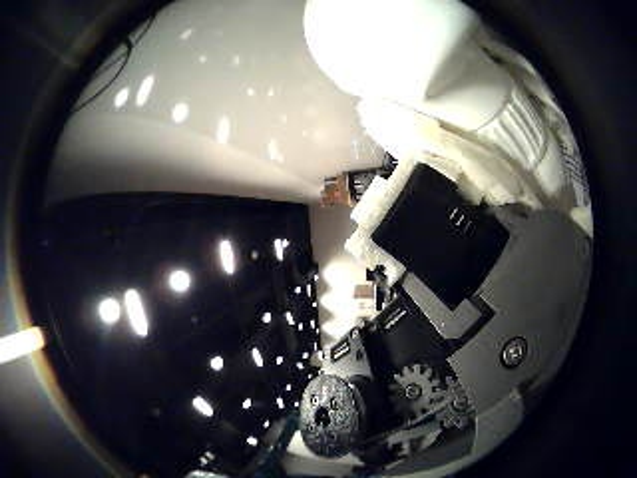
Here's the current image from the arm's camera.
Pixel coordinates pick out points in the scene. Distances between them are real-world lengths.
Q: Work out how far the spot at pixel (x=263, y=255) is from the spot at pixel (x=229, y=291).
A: Around 1.6 m
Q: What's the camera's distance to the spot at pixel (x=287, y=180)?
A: Around 2.7 m
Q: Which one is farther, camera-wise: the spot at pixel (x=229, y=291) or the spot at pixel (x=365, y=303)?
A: The spot at pixel (x=365, y=303)
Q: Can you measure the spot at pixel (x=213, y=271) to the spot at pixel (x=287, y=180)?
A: Around 2.6 m
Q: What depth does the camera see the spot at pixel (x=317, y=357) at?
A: Around 6.2 m
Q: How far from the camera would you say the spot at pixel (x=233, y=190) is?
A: Around 3.0 m
